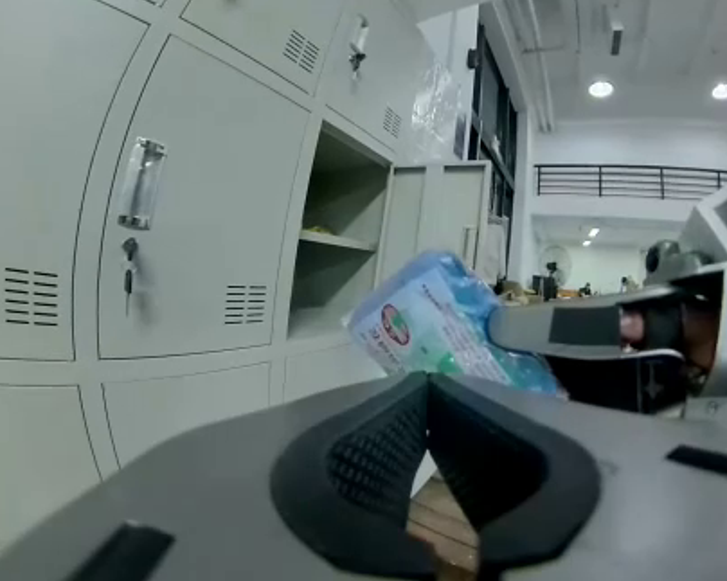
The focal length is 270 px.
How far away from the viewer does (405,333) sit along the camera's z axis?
0.622 ft

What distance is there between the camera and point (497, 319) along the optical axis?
0.495ft

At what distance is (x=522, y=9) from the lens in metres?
2.37

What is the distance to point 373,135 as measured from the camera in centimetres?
57.0

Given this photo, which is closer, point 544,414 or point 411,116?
point 544,414

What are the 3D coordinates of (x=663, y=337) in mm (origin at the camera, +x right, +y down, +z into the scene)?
(140, 31, 84)

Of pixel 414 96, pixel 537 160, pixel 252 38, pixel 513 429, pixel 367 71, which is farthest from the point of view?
pixel 537 160

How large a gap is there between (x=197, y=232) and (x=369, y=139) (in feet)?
1.36

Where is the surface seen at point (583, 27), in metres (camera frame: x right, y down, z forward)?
(3.497, -4.345, 2.230)

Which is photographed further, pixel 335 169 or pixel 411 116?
pixel 335 169

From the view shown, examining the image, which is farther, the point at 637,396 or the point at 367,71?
the point at 367,71

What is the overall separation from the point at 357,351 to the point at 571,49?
20.409 ft

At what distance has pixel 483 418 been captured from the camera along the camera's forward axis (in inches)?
3.01

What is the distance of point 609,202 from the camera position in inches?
167.54

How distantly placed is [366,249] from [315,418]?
649 mm

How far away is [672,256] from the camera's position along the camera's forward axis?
95 mm

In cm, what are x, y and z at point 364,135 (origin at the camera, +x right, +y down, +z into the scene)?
(-0.9, -34.4, 55.1)

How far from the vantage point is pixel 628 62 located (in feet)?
7.74

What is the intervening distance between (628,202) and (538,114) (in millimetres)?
3014

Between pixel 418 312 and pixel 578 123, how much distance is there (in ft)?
24.86

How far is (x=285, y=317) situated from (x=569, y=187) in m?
6.87

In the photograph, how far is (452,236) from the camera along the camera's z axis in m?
0.57

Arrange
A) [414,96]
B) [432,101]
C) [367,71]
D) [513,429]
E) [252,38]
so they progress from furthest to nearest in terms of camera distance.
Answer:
[432,101]
[414,96]
[367,71]
[252,38]
[513,429]
